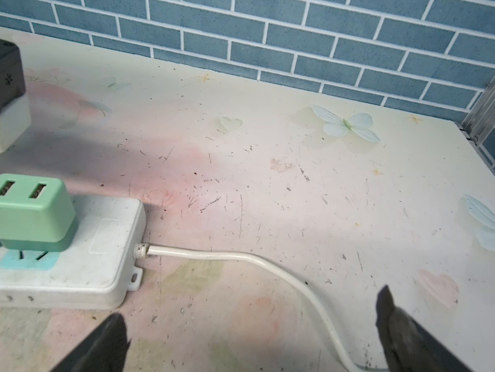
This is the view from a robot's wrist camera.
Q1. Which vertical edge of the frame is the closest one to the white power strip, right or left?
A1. left

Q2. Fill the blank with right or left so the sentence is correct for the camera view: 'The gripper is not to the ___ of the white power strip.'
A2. left

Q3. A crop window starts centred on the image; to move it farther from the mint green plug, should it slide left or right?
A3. right

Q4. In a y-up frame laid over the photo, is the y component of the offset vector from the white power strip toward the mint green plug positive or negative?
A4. positive

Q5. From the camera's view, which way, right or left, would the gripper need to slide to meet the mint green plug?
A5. left

